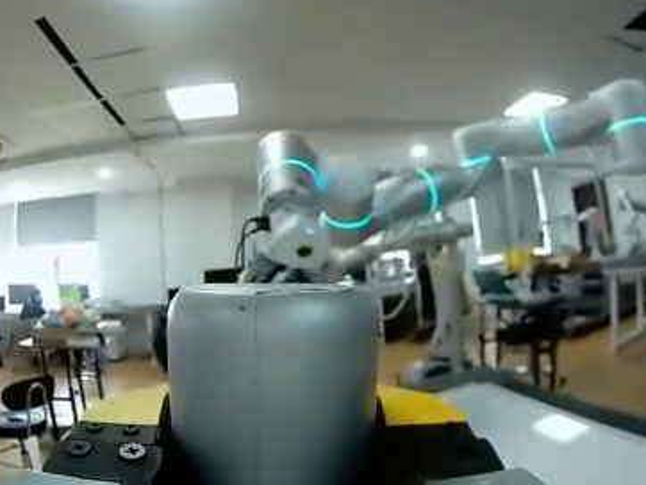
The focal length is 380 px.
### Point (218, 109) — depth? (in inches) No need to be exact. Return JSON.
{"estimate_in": 130}

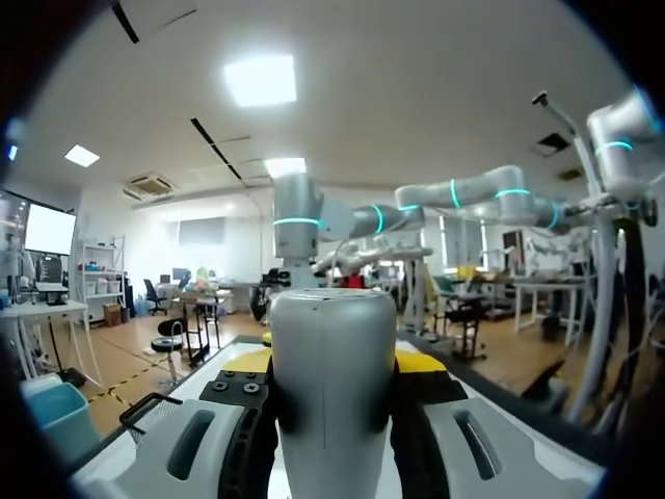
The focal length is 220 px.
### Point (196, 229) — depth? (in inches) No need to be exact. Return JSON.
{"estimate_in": 176}

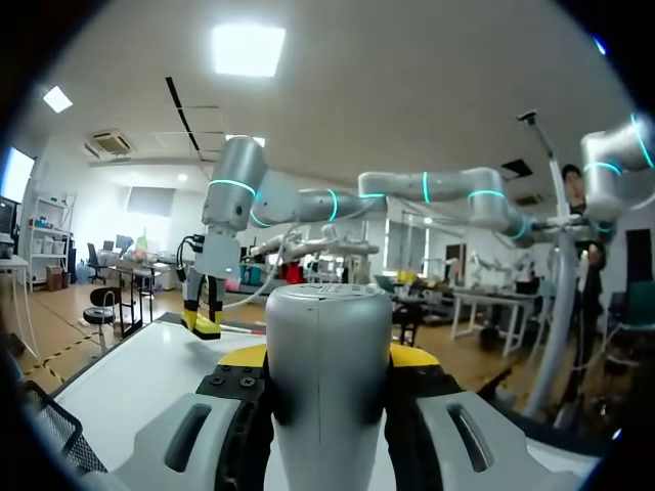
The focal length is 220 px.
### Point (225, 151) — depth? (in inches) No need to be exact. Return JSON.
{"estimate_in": 14}

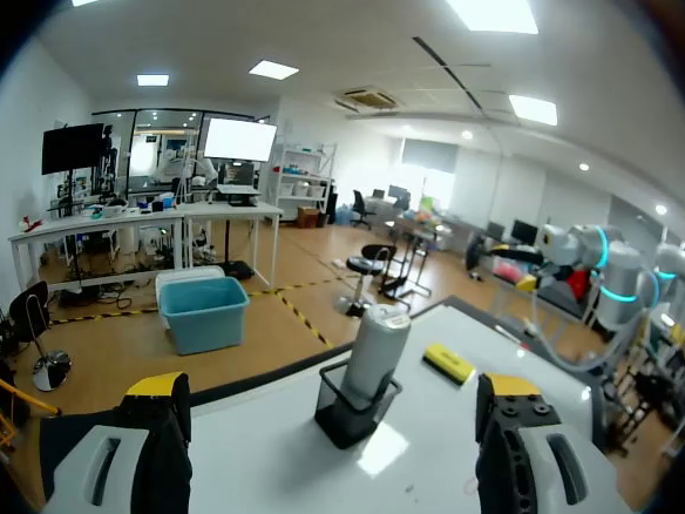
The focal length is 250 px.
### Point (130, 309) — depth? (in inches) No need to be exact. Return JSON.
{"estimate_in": 55}

